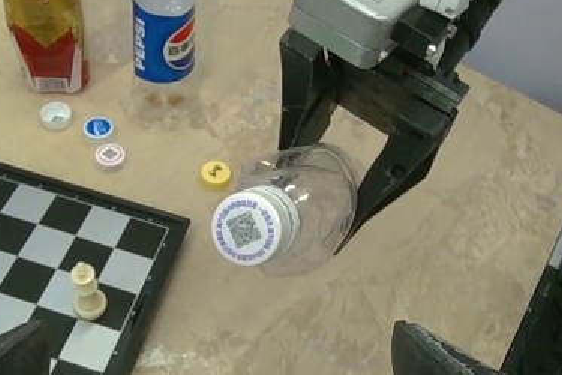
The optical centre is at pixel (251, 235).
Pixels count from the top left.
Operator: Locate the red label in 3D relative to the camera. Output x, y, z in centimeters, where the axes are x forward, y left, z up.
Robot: (58.6, 20.4, 17.6)
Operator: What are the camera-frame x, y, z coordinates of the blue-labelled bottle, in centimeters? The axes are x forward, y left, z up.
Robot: (49.9, 7.4, 19.0)
